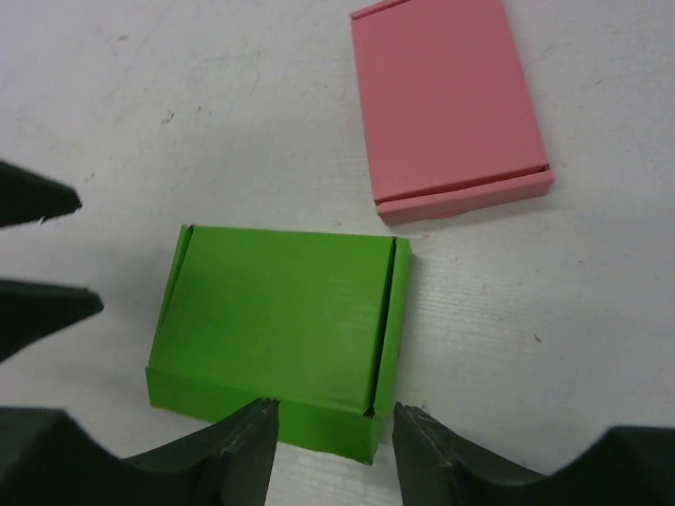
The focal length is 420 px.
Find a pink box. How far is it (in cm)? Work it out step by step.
Location: (456, 147)
Edge pixels: (363, 120), (525, 84)
Apparent span = √((525 − 363)² + (120 − 84)²) = 166 px
Physical span ≈ 7.7 cm
Distance = focal length × physical span / apparent span = 420 × 7.7 / 166 = 19.5 cm
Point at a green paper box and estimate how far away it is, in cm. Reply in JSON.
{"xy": [289, 316], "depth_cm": 19.4}
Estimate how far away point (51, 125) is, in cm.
33.7
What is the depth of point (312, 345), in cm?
18.5
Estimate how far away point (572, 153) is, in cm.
19.6
